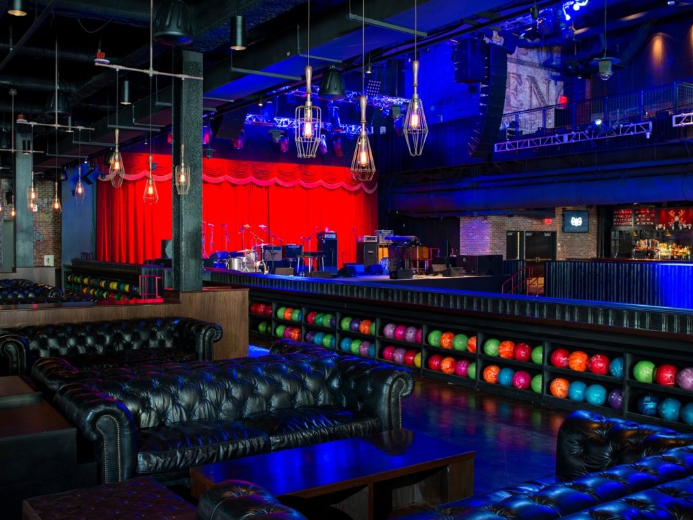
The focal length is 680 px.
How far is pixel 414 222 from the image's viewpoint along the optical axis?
66.2ft

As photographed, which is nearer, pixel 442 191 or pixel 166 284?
pixel 166 284

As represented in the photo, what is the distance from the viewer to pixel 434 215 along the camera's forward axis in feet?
62.2

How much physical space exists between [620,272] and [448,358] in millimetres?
5176

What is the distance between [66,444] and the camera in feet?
10.1

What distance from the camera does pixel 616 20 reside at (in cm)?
1812

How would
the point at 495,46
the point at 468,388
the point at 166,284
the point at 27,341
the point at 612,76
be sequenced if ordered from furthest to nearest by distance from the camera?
the point at 612,76, the point at 495,46, the point at 166,284, the point at 468,388, the point at 27,341

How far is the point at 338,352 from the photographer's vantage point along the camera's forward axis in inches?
328

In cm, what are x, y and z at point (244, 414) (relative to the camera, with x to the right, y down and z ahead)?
(-63, 95, 417)

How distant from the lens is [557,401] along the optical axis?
5.82 m

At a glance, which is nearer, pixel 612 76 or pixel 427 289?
pixel 427 289

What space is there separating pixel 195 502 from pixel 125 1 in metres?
5.21

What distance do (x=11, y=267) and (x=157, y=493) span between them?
1670 cm

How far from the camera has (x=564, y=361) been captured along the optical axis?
19.1 ft

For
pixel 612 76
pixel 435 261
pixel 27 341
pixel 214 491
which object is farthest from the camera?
pixel 612 76

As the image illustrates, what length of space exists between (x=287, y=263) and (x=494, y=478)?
32.3 ft

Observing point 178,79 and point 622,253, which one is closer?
point 178,79

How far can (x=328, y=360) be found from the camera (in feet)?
15.0

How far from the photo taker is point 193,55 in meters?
7.49

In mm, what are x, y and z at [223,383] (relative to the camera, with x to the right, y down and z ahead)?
(-756, 757, 4152)

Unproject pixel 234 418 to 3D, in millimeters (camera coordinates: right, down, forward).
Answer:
(-685, 967, 4134)

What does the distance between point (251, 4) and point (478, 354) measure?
3835mm

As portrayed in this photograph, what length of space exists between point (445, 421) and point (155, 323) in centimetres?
286
